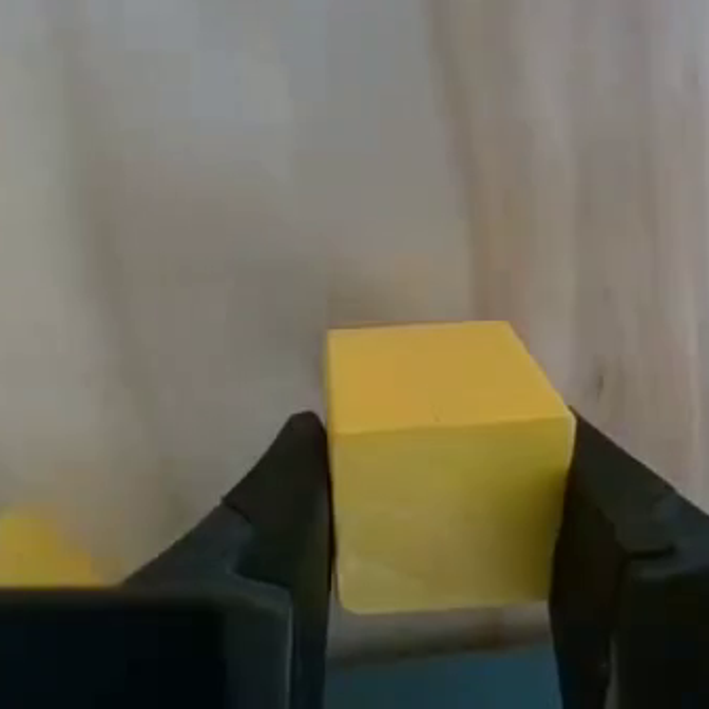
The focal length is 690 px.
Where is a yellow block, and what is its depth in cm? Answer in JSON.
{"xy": [450, 423], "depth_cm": 8.1}
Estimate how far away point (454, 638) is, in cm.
15.2
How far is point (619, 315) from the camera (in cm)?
11.8
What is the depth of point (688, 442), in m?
0.127
